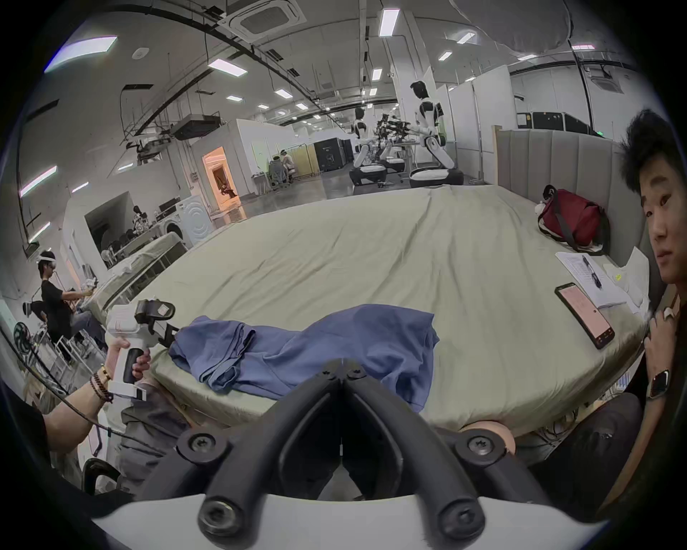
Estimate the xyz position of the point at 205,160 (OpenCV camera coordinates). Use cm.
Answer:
(-527.8, -440.9, 579.0)

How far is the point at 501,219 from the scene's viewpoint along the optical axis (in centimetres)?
54.0

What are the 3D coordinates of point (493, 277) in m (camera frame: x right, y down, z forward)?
(0.305, 0.005, 0.340)

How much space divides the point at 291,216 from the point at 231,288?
0.623 metres

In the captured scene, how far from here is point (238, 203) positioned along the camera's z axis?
21.021 feet

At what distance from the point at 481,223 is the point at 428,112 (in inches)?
83.90

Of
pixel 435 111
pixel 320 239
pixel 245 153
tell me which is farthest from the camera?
pixel 245 153

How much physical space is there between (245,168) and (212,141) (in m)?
1.854

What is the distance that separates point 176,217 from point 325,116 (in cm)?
716.6

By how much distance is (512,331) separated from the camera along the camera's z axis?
23.6cm

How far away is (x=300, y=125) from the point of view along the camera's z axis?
262.01 inches

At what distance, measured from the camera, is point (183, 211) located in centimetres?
212.4

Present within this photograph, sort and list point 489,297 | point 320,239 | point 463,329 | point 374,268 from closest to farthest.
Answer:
point 463,329
point 489,297
point 374,268
point 320,239

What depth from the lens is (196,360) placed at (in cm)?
28.3

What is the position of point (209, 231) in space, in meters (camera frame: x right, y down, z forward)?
(-2.061, -0.673, 2.640)

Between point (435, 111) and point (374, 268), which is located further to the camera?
point (435, 111)

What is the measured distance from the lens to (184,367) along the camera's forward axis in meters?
0.293

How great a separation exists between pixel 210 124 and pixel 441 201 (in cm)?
782.9

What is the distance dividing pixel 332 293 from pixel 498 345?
0.314 metres

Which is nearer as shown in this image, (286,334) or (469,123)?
(286,334)

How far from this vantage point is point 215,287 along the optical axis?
0.543 meters

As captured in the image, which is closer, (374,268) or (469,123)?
(374,268)

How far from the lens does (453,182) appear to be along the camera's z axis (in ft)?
6.901
